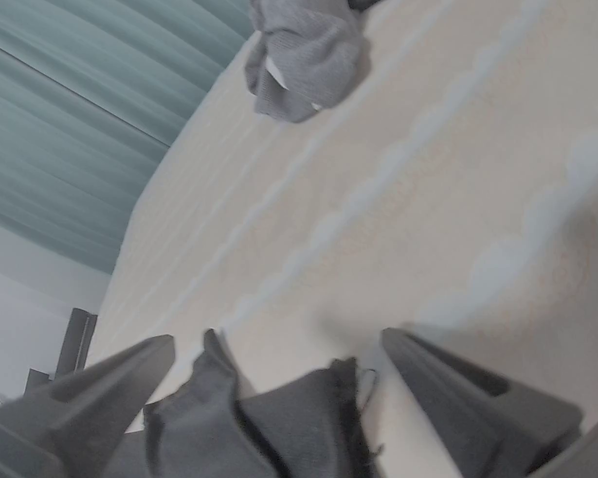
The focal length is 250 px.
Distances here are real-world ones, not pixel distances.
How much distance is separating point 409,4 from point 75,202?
89.86 inches

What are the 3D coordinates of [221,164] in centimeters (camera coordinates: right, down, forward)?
(-11.7, -11.2, 35.7)

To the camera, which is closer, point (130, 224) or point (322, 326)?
point (322, 326)

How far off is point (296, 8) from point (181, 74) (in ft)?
4.36

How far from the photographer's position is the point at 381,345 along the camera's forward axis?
101mm

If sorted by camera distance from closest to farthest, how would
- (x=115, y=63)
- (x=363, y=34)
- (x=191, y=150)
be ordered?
(x=363, y=34) → (x=191, y=150) → (x=115, y=63)

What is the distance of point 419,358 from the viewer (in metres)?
0.08

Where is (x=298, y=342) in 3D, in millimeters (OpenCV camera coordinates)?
(0, 58, 139)

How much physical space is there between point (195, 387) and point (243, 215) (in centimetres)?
15.8

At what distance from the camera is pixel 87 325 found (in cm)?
168.5

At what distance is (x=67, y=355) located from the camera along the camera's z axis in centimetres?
144.1

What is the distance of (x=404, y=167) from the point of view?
13.1cm

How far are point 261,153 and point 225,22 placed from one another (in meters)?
1.25

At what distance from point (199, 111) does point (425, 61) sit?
3.152 feet

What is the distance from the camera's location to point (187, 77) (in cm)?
112.1

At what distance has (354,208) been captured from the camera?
147mm

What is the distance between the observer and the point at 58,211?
1.51 m

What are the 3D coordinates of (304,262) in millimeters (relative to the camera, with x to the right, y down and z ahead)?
(4, 15, 160)

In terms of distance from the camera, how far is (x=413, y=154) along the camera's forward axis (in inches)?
5.10

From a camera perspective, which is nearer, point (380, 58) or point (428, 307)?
point (428, 307)

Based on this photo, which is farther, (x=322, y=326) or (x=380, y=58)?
(x=380, y=58)

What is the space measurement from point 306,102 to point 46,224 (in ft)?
8.29

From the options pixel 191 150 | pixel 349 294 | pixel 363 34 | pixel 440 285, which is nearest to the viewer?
pixel 440 285
